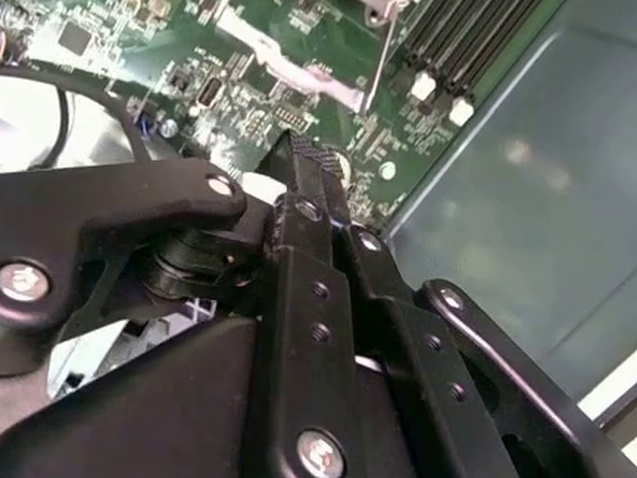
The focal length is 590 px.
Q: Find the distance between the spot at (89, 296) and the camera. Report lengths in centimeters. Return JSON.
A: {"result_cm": 9.6}
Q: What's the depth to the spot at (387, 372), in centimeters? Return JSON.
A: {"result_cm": 9.9}
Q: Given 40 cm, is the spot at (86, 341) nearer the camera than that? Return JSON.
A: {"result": true}
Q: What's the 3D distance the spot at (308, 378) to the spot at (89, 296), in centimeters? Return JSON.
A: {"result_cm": 4.3}
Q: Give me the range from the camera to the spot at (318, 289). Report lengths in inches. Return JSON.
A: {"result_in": 3.9}
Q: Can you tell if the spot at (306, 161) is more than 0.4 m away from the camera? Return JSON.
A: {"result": false}
